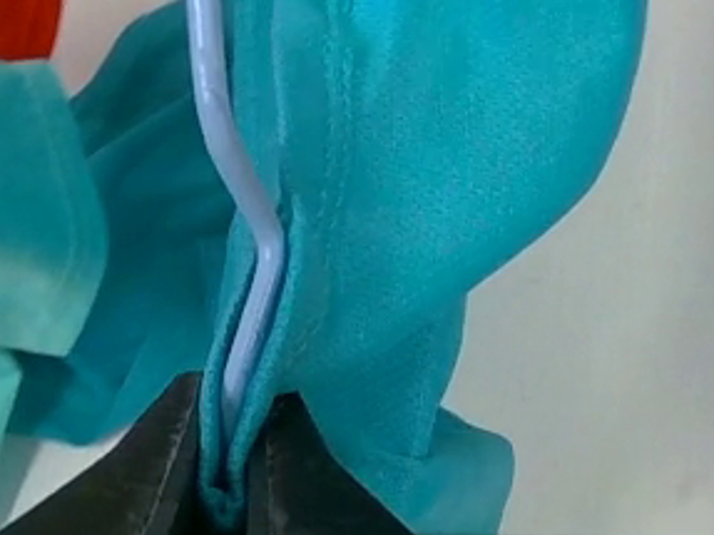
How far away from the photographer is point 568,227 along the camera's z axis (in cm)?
45.4

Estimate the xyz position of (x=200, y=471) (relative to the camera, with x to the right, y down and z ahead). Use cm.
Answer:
(-1.9, 2.4, 11.3)

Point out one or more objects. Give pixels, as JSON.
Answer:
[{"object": "hanger", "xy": [205, 48]}]

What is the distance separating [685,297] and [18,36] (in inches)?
11.76

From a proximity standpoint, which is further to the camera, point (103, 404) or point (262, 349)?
point (103, 404)

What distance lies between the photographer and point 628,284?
44.5cm

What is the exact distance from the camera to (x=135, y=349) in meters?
0.45

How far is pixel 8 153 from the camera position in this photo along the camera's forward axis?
292mm

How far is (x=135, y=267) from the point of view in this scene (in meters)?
0.46

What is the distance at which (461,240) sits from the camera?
0.510 feet

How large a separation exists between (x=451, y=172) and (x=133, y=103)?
346 millimetres

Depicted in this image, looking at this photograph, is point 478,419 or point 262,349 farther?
point 478,419

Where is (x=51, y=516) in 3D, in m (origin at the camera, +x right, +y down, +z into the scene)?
(-0.029, 0.023, 0.089)

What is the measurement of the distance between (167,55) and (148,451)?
395 mm

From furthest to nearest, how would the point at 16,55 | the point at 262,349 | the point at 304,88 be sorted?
1. the point at 16,55
2. the point at 304,88
3. the point at 262,349

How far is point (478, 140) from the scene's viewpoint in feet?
0.52

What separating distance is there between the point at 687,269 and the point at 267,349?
0.36 meters

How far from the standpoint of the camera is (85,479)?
0.324ft
